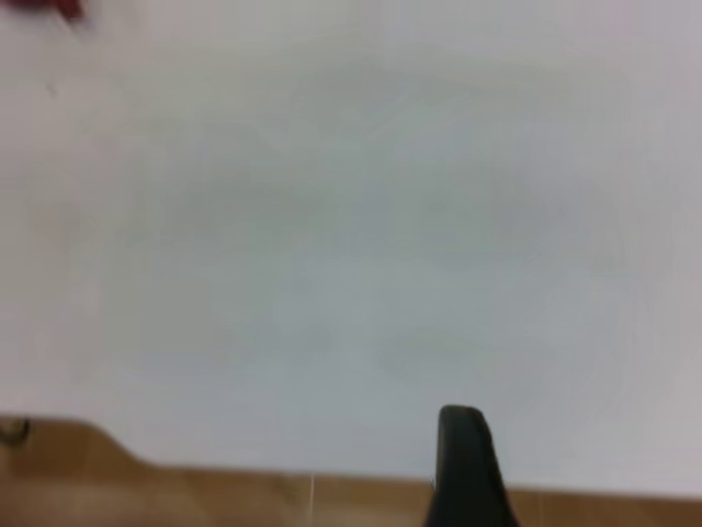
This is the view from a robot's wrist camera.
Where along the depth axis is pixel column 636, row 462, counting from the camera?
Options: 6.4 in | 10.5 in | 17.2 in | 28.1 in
17.2 in
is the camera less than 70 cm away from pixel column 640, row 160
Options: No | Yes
Yes
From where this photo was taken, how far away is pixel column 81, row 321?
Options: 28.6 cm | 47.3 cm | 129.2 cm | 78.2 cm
47.3 cm
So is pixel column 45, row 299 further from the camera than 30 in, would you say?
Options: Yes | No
No
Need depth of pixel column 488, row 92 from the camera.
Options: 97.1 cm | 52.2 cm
52.2 cm
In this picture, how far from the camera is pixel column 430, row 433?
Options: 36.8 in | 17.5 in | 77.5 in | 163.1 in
17.5 in
